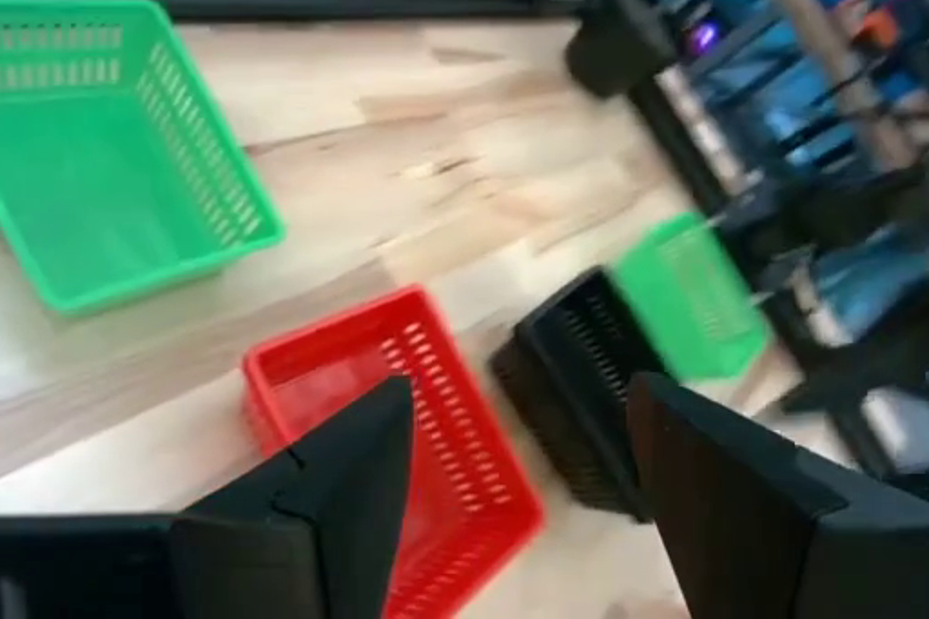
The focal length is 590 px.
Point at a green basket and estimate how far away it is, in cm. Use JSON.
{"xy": [672, 282], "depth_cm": 53.3}
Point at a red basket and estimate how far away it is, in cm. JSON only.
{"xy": [474, 507], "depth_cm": 36.4}
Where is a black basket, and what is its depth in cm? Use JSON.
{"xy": [572, 356], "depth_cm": 47.7}
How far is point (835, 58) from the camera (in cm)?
178.6
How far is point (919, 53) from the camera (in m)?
2.033
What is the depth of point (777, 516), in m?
0.062
